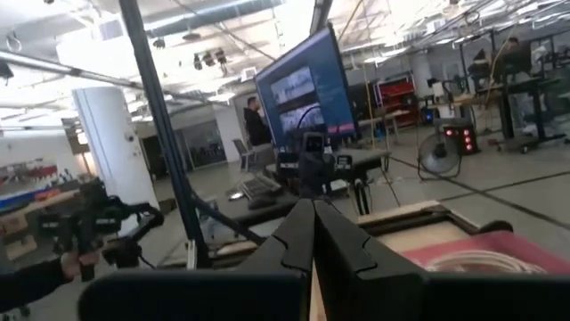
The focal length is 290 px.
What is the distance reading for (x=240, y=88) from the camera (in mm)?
5177

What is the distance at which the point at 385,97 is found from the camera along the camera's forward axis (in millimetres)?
5305

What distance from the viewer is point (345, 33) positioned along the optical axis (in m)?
4.983

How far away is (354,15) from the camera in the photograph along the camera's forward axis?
16.184 feet

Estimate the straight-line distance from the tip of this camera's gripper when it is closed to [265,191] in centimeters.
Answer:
122.7

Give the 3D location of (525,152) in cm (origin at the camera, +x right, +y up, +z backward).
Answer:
(343.8, 11.6, -411.5)

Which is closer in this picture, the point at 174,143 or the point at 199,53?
the point at 174,143

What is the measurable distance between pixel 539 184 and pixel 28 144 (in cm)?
676.9

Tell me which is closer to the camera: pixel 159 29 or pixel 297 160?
pixel 297 160

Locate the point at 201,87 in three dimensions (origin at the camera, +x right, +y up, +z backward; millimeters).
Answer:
(-1456, 1283, -5099)

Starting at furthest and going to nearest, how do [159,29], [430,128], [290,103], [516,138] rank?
[430,128], [516,138], [159,29], [290,103]

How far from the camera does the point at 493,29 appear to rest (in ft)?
15.454

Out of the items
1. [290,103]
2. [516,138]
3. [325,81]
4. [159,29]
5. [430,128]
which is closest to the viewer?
[325,81]

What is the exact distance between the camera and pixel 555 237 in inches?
83.78

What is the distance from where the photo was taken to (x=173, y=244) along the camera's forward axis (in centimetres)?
374.4

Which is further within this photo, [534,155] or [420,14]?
[420,14]

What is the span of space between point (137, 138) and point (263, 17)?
2.594m

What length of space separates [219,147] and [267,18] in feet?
7.430

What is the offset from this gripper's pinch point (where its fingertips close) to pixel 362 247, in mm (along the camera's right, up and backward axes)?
(8, -2, 40)

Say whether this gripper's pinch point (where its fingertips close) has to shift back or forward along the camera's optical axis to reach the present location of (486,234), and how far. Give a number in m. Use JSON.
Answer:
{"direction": "forward", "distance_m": 0.482}

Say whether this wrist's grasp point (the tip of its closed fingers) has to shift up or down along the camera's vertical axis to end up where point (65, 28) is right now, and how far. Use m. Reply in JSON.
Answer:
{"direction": "up", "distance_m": 1.575}

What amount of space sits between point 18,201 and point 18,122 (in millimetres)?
1938

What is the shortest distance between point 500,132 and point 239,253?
551.1 centimetres

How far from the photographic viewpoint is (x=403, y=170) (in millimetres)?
4733

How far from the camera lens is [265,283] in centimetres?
3.6

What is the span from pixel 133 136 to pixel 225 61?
1.981 meters

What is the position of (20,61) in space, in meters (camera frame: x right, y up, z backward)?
(-2.733, 1.035, -2.998)
